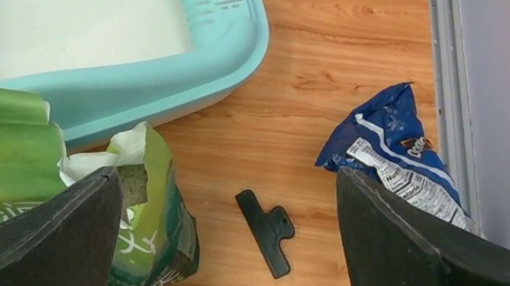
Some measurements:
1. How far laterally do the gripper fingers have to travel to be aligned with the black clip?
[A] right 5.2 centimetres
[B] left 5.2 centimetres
[A] right 5.2 centimetres
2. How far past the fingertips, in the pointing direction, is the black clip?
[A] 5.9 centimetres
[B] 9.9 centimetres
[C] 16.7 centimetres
[C] 16.7 centimetres
